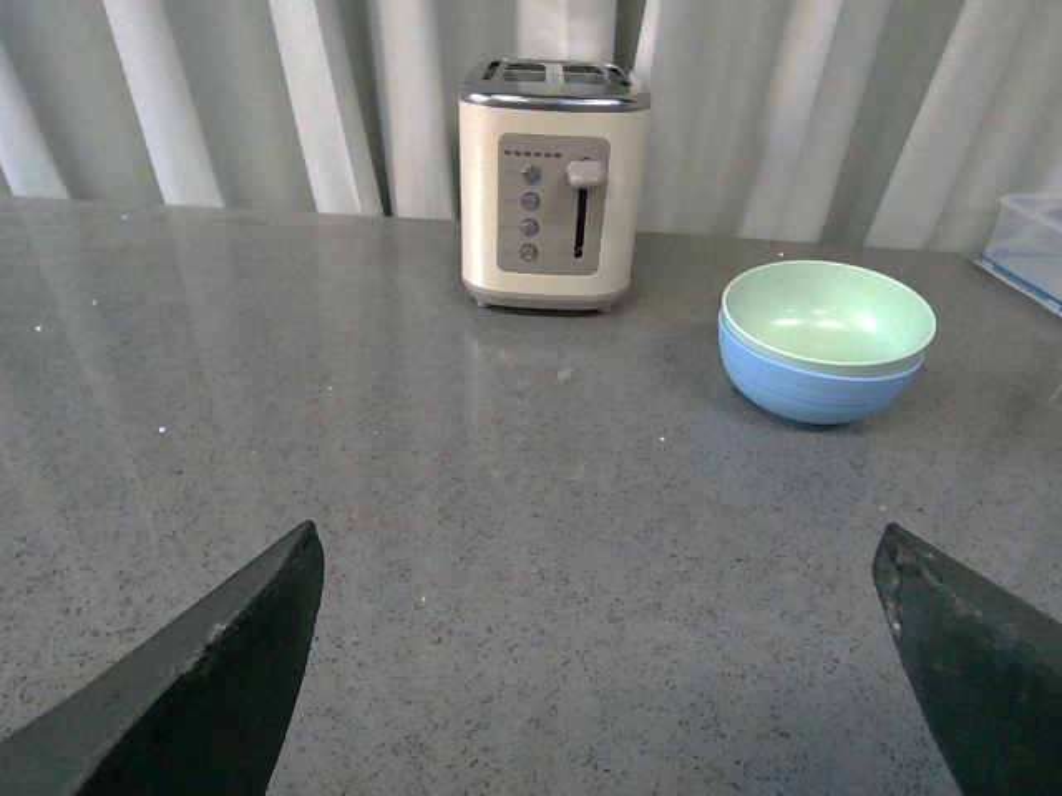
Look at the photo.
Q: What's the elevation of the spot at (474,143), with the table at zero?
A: 0.144 m.
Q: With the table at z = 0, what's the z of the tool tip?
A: 0.178 m.
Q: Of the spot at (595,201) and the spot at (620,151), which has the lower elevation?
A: The spot at (595,201).
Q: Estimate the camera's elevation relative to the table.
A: 0.251 m.
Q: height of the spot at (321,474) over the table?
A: 0.000 m.
